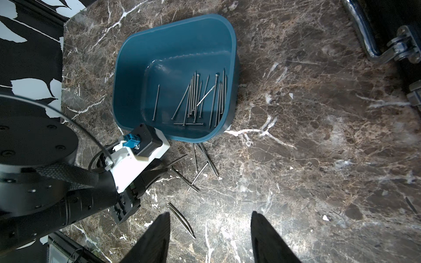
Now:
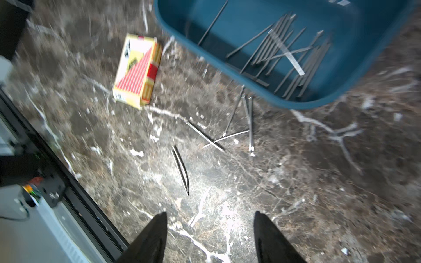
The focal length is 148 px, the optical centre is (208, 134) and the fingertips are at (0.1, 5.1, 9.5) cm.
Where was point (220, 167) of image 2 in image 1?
[205, 201]
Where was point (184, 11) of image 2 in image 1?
[137, 108]
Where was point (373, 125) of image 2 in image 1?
[281, 109]
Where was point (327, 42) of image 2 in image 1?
[224, 76]
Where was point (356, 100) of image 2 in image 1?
[260, 100]
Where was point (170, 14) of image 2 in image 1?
[126, 117]
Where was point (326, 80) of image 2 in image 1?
[230, 99]
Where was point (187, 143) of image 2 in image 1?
[177, 195]
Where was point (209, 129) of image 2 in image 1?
[185, 177]
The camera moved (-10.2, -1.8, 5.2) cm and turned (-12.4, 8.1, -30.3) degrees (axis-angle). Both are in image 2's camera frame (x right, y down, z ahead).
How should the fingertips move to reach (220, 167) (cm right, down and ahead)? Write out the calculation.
In image 1: (205, 201)
Lens distortion: small
Without the rotation = (205, 201) rotated by (12.4, -8.1, 30.3) degrees = (161, 153)
Shift in x = 161 − 220 = -59 px
Pixels from centre = 161 − 208 = -47 px
Depth = (focal length × move right − pixels from centre × move ahead) / shift = (148 × (-10.2) − (-47) × 5.2) / (-59) = (-1509.6 − (-244.4)) / (-59) = -1265.2 / (-59) = 21.4 cm
Right of the camera ≈ 1.8 cm
Down from the camera ≈ 4.5 cm
From the fingertips = (right, down, depth) − fingertips = (1.8, 4.5, 21.4) − (0.1, 5.1, 9.5) = (1.7, -0.6, 11.9) cm
Between the fingers? no
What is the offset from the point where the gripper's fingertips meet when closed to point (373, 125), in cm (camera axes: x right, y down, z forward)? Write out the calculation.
In image 1: (281, 109)
Lens distortion: small
Without the rotation = (281, 109) rotated by (12.4, -8.1, 30.3) degrees = (270, 113)
Shift in x = 270 − 373 = -103 px
Pixels from centre = 270 − 208 = 62 px
Depth = (focal length × move right − pixels from centre × move ahead) / shift = (148 × (-10.2) − 62 × 5.2) / (-103) = (-1509.6 − 322.4) / (-103) = -1832 / (-103) = 17.8 cm
Right of the camera ≈ 20.0 cm
Down from the camera ≈ -1.1 cm
From the fingertips = (right, down, depth) − fingertips = (20.0, -1.1, 17.8) − (0.1, 5.1, 9.5) = (19.9, -6.2, 8.3) cm
Between the fingers? no
